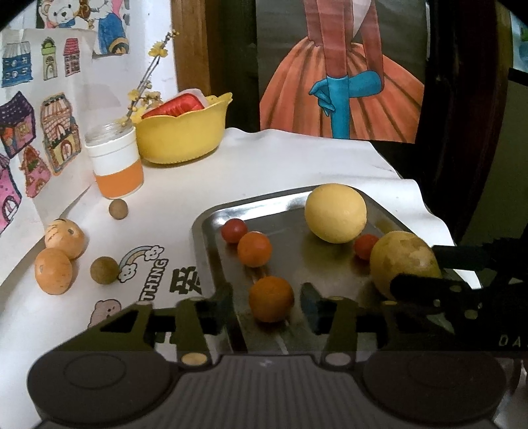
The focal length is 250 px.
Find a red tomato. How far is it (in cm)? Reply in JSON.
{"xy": [234, 231], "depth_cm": 22.9}
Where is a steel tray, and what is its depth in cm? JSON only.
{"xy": [211, 227], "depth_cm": 25.1}
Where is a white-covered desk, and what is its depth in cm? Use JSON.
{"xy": [271, 164], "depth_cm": 39.0}
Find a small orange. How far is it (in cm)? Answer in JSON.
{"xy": [271, 298], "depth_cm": 15.2}
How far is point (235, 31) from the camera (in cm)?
54.7
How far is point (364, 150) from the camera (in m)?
0.447
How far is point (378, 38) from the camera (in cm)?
54.8
